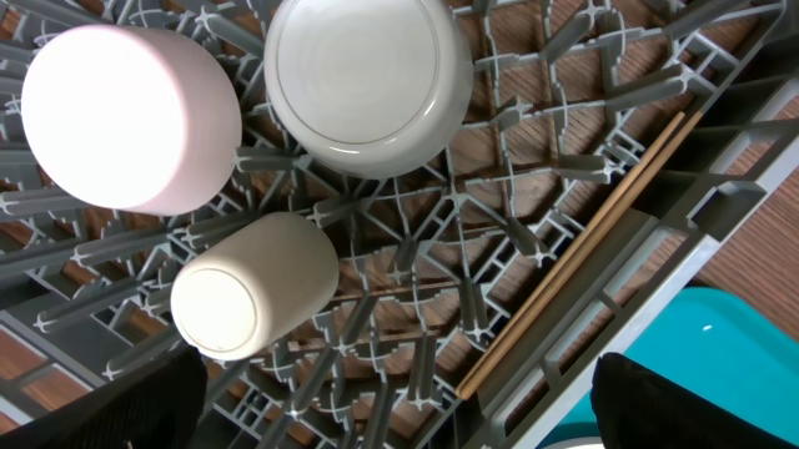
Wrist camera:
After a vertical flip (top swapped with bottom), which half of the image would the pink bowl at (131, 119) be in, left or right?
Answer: left
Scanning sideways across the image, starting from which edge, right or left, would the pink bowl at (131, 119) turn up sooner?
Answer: left
